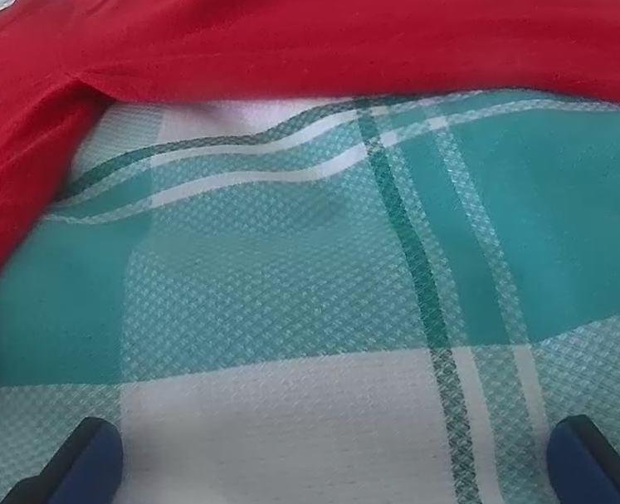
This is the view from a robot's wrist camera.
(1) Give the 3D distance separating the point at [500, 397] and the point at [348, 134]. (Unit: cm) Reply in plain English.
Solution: Around 10.0 cm.
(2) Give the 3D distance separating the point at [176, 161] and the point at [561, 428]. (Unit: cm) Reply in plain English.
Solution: Around 14.4 cm.
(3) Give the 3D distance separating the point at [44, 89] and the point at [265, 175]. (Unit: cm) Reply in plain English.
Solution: Around 13.6 cm.
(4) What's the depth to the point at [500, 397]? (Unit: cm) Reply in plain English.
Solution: I'd estimate 9.4 cm.
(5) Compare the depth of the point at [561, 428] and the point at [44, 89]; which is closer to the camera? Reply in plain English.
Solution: The point at [561, 428].
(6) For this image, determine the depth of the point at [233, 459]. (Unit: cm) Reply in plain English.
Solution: Looks like 9.3 cm.
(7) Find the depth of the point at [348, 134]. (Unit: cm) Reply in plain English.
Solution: Roughly 16.4 cm from the viewpoint.
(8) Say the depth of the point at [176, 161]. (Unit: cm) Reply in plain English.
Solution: The point at [176, 161] sits about 17.2 cm away.
